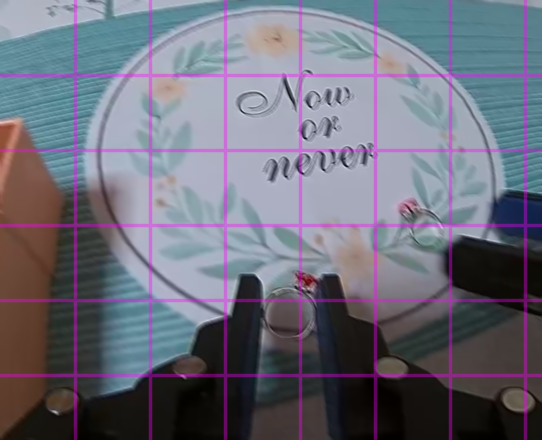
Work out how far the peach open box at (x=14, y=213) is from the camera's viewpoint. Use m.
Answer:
around 0.115 m
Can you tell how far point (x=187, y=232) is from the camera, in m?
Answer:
around 0.159 m
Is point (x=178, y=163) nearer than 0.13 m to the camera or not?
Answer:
no
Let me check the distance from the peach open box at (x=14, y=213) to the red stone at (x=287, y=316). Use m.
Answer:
around 0.100 m
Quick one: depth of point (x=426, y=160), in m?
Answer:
around 0.187 m
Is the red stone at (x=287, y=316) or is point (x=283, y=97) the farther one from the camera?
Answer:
point (x=283, y=97)
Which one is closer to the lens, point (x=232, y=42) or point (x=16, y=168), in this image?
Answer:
point (x=16, y=168)
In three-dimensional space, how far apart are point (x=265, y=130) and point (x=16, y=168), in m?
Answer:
around 0.110 m
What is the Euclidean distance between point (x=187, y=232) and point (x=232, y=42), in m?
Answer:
around 0.121 m
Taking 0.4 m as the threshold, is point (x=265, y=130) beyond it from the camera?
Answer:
no
